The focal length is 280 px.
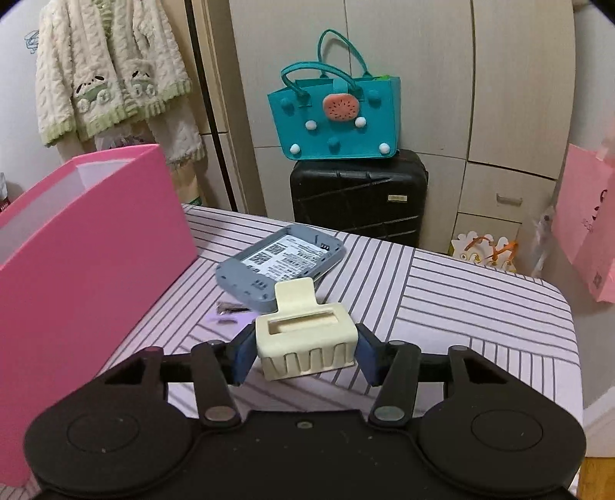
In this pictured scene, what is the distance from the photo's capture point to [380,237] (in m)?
0.750

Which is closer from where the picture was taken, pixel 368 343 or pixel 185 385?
pixel 368 343

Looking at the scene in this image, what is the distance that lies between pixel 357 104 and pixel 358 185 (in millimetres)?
200

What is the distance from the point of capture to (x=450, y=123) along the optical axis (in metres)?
0.674

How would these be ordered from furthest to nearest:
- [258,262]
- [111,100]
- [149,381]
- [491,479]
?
[111,100], [258,262], [149,381], [491,479]

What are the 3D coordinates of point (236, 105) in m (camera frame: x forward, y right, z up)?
(1.007, -0.271, 0.651)

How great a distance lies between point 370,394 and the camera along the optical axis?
0.486 feet

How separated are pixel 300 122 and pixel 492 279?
1.985ft

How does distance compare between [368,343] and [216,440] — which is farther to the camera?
[368,343]

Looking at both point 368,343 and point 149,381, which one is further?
point 368,343

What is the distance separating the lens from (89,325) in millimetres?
156

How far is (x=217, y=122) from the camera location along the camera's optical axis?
1.012m

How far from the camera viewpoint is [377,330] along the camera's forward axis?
18.1cm

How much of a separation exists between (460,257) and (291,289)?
2.881 ft

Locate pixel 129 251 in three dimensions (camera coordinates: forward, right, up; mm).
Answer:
(181, -127, 11)

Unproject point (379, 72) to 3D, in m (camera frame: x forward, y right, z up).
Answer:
(0.646, 0.210, 0.541)

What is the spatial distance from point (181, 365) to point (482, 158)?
92.4cm

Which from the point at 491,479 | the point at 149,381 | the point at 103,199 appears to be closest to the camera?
the point at 491,479

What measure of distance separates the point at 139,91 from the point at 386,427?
1.095 meters

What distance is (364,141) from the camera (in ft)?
2.110

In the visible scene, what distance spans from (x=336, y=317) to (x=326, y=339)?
0.61 inches

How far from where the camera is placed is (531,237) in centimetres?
70.6

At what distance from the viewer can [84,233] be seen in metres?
0.142
